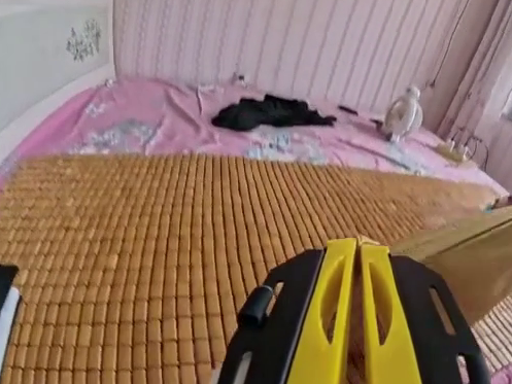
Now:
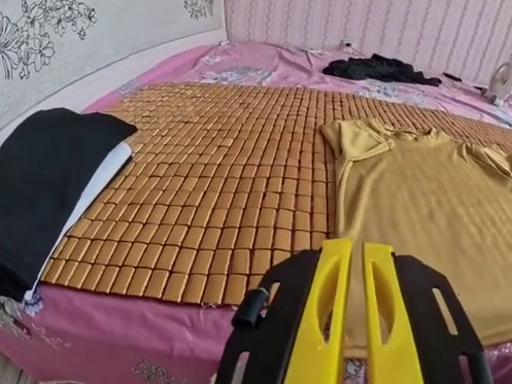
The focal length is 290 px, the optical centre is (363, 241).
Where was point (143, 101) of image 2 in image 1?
[22, 189]
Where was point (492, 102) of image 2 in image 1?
[388, 139]
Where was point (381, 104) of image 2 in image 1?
[273, 168]
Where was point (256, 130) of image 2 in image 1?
[140, 236]
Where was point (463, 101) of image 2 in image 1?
[358, 144]
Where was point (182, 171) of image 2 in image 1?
[74, 316]
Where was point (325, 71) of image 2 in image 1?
[214, 122]
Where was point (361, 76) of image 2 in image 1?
[252, 125]
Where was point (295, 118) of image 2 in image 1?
[180, 210]
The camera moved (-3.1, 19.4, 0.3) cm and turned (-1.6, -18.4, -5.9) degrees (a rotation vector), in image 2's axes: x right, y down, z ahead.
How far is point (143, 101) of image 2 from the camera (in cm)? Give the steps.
Match in image 1: (22, 189)
Lens distortion: too large to triangulate
Depth ≈ 68.2 cm
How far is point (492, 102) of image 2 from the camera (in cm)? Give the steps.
Match in image 1: (388, 139)
Lens distortion: too large to triangulate
Depth ≈ 141.5 cm
